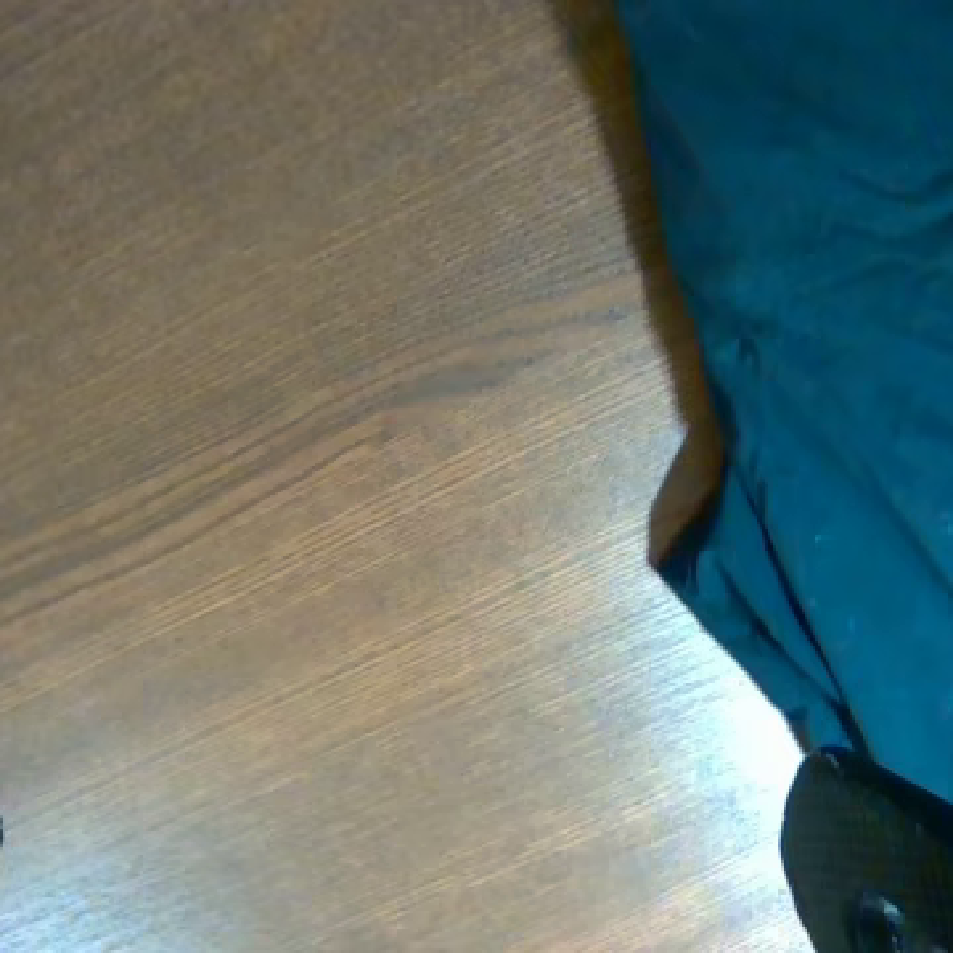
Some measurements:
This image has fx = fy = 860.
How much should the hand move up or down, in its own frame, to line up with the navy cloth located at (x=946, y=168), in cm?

4.8 cm up

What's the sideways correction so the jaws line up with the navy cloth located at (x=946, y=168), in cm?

17.1 cm right

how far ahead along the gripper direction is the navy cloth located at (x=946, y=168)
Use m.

0.209 m

